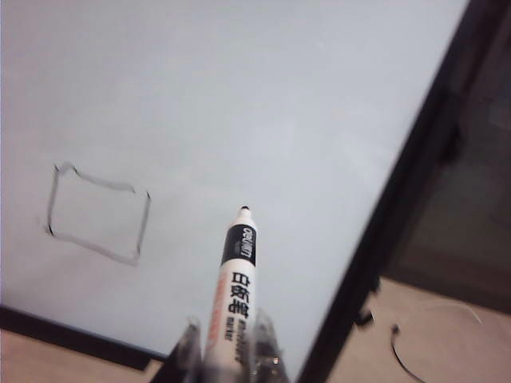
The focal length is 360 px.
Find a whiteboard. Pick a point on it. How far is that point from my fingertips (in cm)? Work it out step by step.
Where the fingertips would meet: pixel (226, 331), depth ≈ 9.6 cm
Whiteboard: pixel (239, 96), depth ≈ 40.0 cm
Forward = object depth - fingertip depth = 40.0 - 9.6 = 30.4 cm
Right of the fingertips ≈ -1.3 cm
Down from the fingertips ≈ -14.0 cm
Total distance = sqrt(forward^2 + right^2 + down^2) = sqrt(30.4^2 + (-1.3)^2 + (-14.0)^2) = 33.5 cm
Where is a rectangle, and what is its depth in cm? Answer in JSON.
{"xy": [97, 213], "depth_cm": 48.4}
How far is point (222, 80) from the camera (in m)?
0.396
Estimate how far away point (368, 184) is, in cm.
41.8
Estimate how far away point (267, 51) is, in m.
0.379
